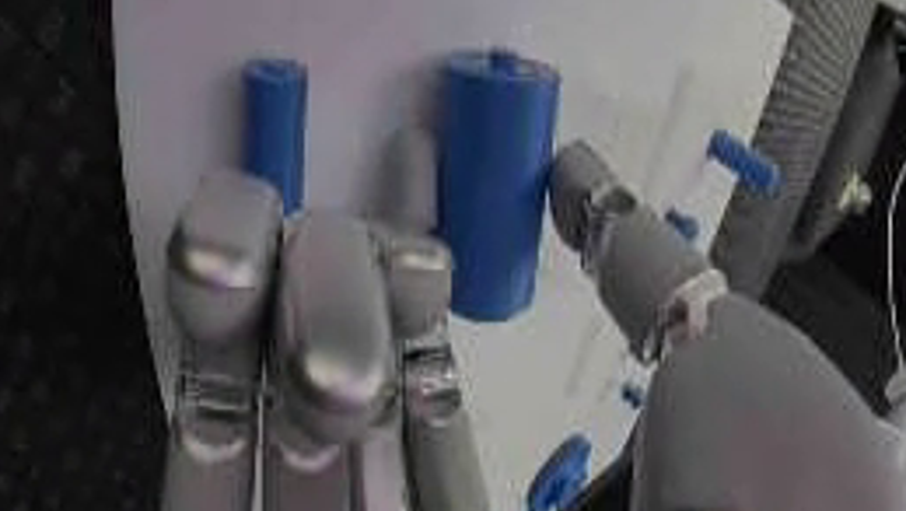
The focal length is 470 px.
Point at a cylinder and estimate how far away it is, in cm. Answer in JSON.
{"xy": [498, 110], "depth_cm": 11.4}
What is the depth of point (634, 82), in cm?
18.9
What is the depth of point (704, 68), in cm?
22.4
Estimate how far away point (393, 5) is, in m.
0.11
